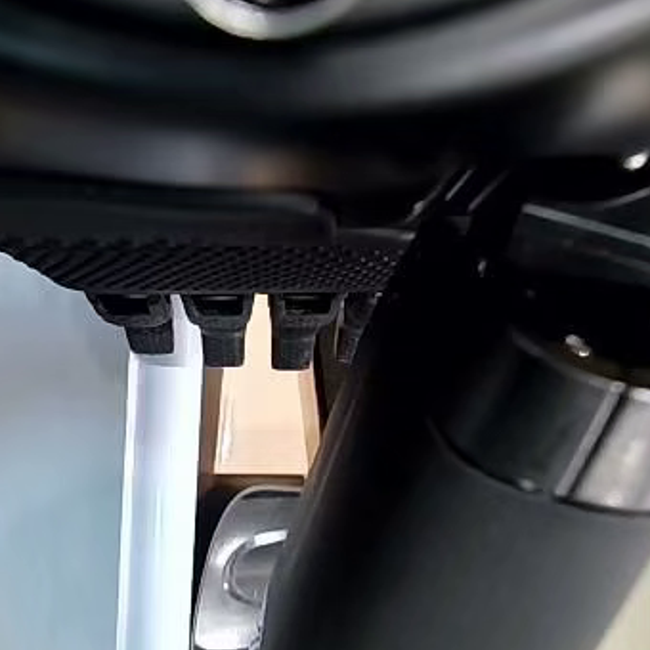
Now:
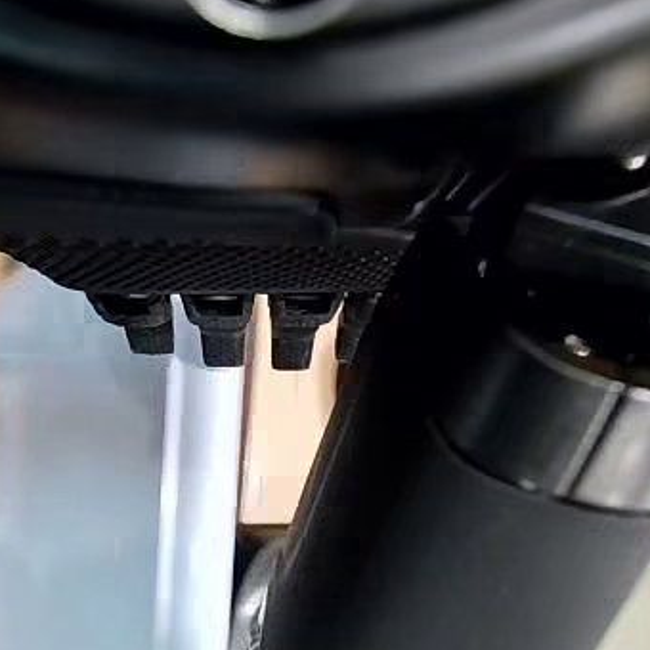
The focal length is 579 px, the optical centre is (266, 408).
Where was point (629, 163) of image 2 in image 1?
on the gripper
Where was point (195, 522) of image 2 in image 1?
[160, 468]
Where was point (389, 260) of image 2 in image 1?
on the gripper
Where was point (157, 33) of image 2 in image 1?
on the gripper
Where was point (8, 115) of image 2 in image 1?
on the gripper
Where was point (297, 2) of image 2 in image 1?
on the gripper
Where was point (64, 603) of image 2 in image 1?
[29, 561]
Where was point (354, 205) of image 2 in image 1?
on the gripper
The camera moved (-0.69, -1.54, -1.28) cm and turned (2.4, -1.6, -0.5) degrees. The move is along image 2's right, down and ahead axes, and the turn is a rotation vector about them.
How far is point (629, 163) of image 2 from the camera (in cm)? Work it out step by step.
Same point in image 1: it moves with the camera, so can't triangulate
Depth by eye ≈ 5.0 cm
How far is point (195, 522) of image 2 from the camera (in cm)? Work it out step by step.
Same point in image 1: (160, 468)
Lens distortion: small
Corrected for the turn = (160, 468) rotated by (-2.4, 1.6, 0.5) degrees = (176, 491)
Shift in y = 491 − 522 = -31 px
Pixels from centre = 491 − 408 = 83 px
Depth = (focal length × move down − pixels from centre × move ahead) / shift = (579 × (-1.54) − 83 × (-1.28)) / (-31) = (-891.66 − (-106.24)) / (-31) = -785.42 / (-31) = 25.3 cm
